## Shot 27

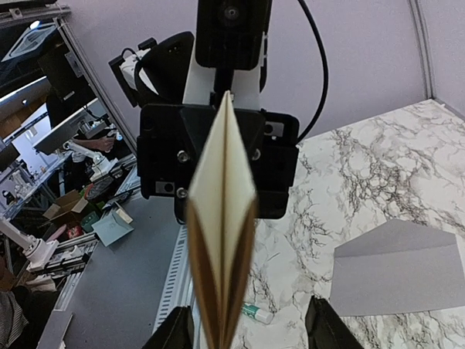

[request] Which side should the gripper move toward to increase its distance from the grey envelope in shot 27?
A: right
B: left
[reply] B
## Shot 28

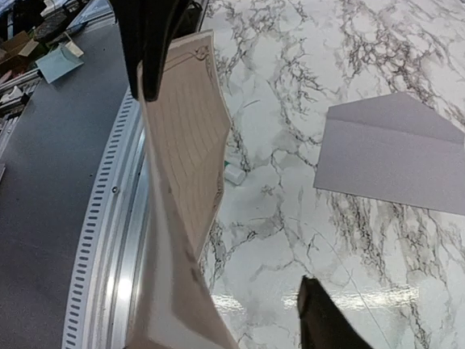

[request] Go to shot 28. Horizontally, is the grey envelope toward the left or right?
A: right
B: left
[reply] A
